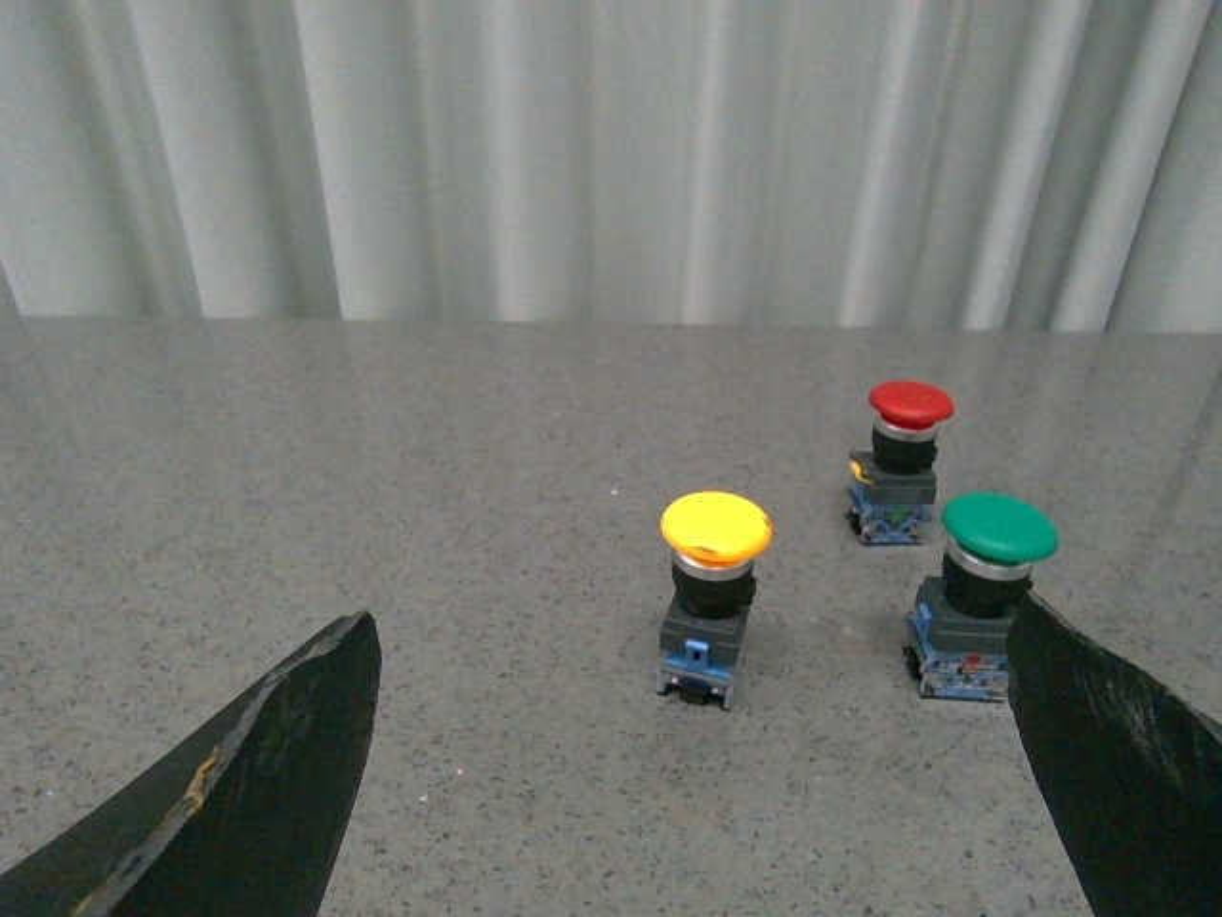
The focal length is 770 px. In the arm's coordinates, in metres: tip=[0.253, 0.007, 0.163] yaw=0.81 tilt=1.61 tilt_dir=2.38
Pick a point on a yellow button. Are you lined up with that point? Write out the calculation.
Yellow button: at (711, 595)
Spot straight below the gripper: below the picture
Gap right in the picture ≈ 0.029 m
Gap up in the picture ≈ 0.132 m
Picture right, in the arm's axes = (cos(yaw), sin(yaw)) = (cos(0.81), sin(0.81)) = (0.689, 0.724)
Picture up, in the arm's axes = (-sin(yaw), cos(yaw)) = (-0.724, 0.689)
Move = gap right · picture right + gap up · picture up = 0.029 · (0.689, 0.724) + 0.132 · (-0.724, 0.689) = (-0.076, 0.112) m
Goal = tip + move = (0.253, 0.007) + (-0.076, 0.112) = (0.177, 0.119) m
Length of the move = √((-0.076)² + 0.112²) = 0.135 m
Lined up (within 0.02 m)? 0.135 ≥ 0.02, so no
